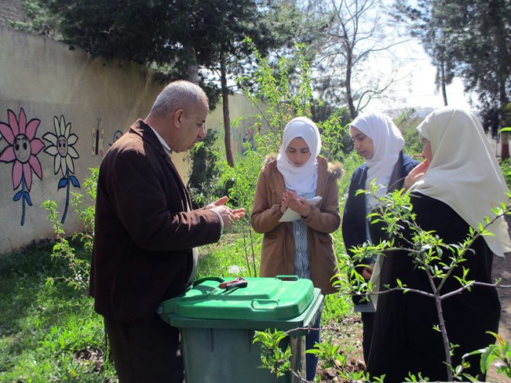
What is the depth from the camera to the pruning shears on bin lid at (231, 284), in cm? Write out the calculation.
Edges: (218, 286), (247, 282)
Physical size across the line of sight ≈ 12.3 cm
Size in the image = √((247 - 218)² + (286 - 282)²) = 29 px
Focal length ≈ 440 px
Distance from the camera = focal length × physical size / size in the image = 440 × 12.3 / 29 = 186.6 cm
